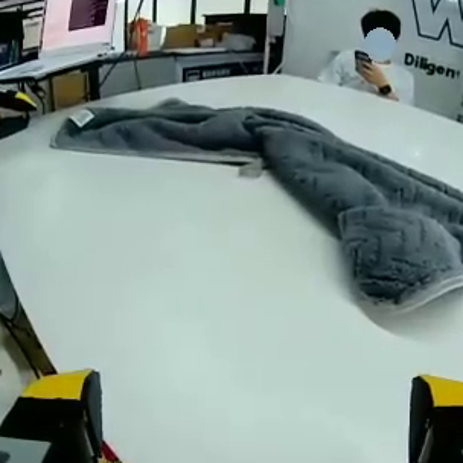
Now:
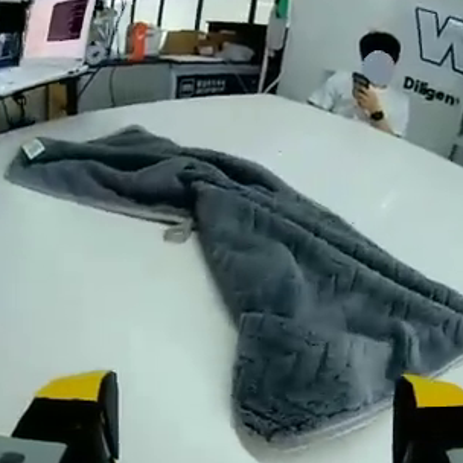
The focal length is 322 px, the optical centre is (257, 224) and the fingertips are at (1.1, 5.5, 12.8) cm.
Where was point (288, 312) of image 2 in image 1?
[380, 206]
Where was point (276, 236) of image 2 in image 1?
[344, 162]
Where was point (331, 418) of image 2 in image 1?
[443, 273]
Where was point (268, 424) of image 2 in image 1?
[395, 284]
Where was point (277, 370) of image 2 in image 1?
[390, 242]
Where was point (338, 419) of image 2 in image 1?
[448, 275]
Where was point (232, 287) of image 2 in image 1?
[322, 195]
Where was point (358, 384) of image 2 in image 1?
[453, 251]
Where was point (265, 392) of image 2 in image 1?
[385, 259]
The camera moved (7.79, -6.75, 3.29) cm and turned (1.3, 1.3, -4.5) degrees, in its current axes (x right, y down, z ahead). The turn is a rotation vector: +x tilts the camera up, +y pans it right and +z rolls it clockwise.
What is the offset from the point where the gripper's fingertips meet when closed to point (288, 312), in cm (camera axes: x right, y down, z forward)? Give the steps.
Same point in image 1: (380, 206)
Lens distortion: small
Without the rotation = (380, 206) rotated by (-1.3, -1.3, 4.5) degrees = (372, 223)
Shift in y = 223 − 312 = -89 px
Pixels from centre = 223 − 224 = -1 px
Depth = (focal length × move down − pixels from centre × move ahead) ÷ shift = (322 × (-6.75) − (-1) × 3.29) ÷ (-89) = (-2173.5 − (-3.29)) ÷ (-89) = -2170.21 ÷ (-89) = 24.4 cm
Right of the camera ≈ 2.5 cm
Down from the camera ≈ 6.9 cm
From the fingertips = (right, down, depth) − fingertips = (2.5, 6.9, 24.4) − (1.1, 5.5, 12.8) = (1.4, 1.4, 11.6) cm
Would closing now pinch that exact spot? no
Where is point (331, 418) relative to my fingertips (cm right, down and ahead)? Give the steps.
Same point in image 1: (443, 273)
Lens distortion: too large to triangulate
Estimated depth ≈ 16.3 cm
Right of the camera ≈ 4.4 cm
Down from the camera ≈ 11.5 cm
From the fingertips = (right, down, depth) − fingertips = (4.4, 11.5, 16.3) − (1.1, 5.5, 12.8) = (3.3, 6.0, 3.5) cm
Would closing now pinch that exact spot? no
